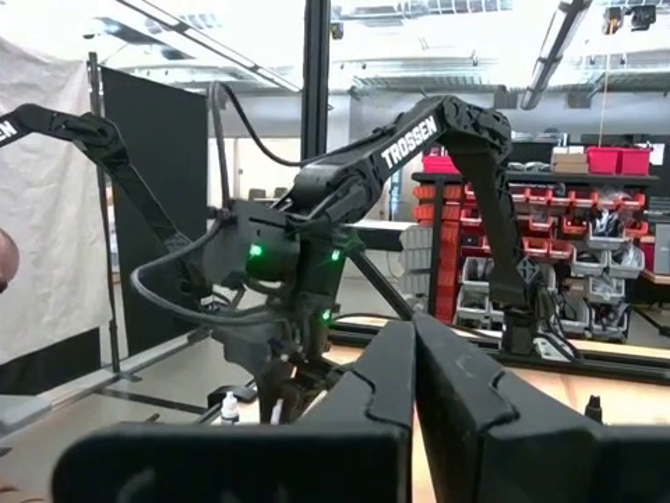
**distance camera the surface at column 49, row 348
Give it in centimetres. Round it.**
220 centimetres.

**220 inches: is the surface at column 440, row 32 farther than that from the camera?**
No.

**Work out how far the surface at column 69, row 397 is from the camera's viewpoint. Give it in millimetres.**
2261 millimetres.

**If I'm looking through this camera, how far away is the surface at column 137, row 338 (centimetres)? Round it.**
273 centimetres.

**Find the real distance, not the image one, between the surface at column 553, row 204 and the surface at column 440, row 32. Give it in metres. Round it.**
2.97 metres.

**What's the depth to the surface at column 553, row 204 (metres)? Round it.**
2.10 metres.

